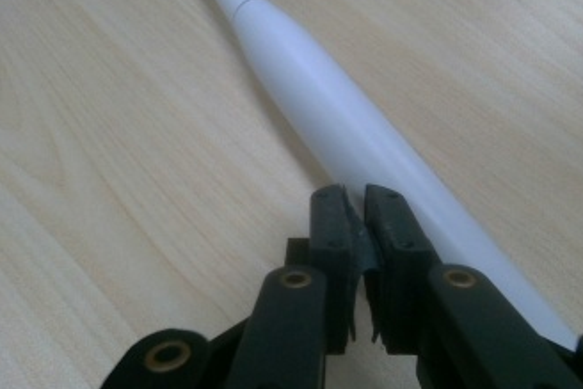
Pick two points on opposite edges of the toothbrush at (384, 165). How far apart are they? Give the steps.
Real size ≈ 2.0 cm
Edge pixels: (352, 194), (408, 145)
Size in pixels = sqrt((408 - 352)^2 + (194 - 145)^2) = 74 px
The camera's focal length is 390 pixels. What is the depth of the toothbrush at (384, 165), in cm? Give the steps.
Distance from the camera = focal length * real size / size in pixels = 390 * 2.0 / 74 = 10.5 cm
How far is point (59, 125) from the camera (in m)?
0.139
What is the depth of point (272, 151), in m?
0.136
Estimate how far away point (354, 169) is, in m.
0.099
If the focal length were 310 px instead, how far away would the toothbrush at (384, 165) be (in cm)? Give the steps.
Distance from the camera = focal length * real size / size in pixels = 310 * 2.0 / 74 = 8.4 cm
